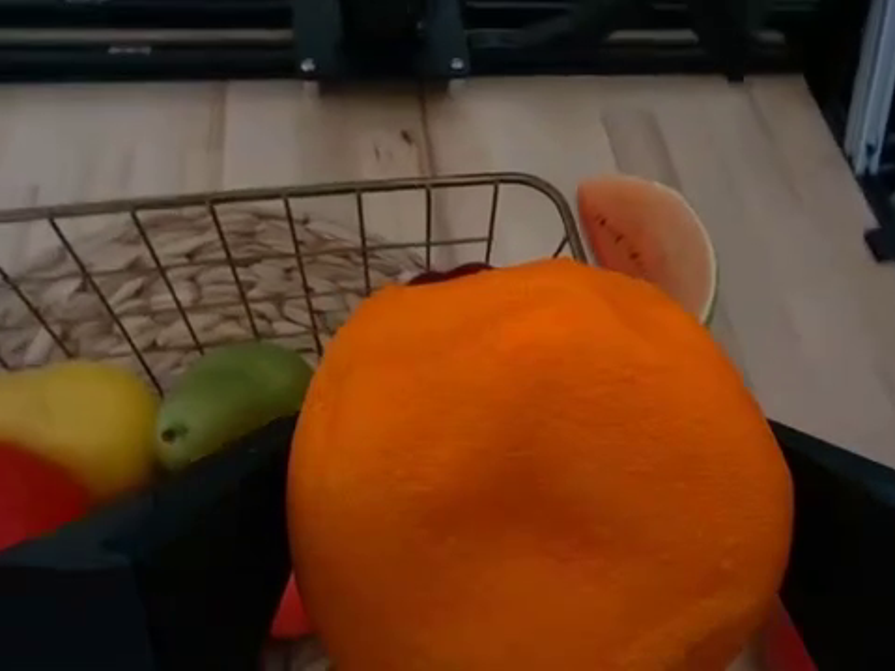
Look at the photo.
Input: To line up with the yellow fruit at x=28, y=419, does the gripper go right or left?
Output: left
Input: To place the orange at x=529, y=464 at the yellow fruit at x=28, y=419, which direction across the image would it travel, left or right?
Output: left
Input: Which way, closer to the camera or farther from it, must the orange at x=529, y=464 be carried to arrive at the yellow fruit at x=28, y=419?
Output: farther
